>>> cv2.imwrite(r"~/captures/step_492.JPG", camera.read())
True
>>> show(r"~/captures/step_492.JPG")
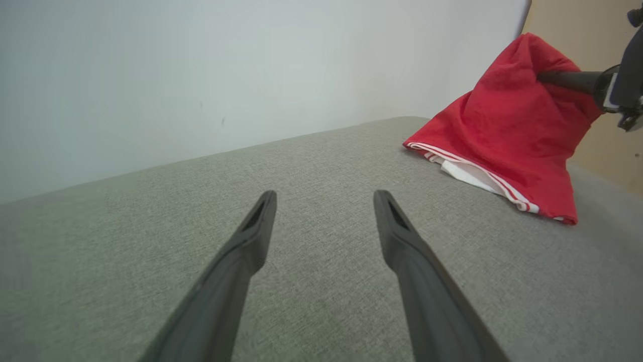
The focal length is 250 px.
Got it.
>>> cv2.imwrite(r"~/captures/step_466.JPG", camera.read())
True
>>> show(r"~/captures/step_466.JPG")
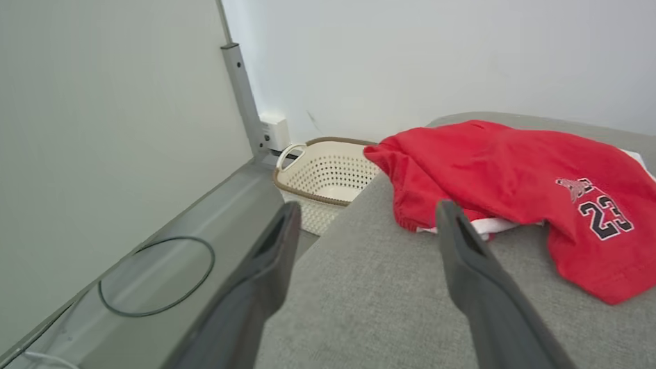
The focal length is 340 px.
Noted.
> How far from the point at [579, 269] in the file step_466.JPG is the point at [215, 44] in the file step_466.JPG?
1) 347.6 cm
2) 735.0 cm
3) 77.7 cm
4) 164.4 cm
3
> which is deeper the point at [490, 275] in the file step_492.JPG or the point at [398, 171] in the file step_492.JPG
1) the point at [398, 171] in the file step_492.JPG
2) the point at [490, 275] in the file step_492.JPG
1
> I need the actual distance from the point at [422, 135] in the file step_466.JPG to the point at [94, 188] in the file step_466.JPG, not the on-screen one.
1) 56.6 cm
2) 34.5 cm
1
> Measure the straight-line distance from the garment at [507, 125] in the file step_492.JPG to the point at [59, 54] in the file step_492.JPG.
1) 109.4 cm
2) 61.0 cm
2
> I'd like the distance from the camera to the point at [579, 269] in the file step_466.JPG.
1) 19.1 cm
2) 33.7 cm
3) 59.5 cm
1
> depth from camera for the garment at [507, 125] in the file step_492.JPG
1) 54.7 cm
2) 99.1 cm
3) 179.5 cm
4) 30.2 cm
4
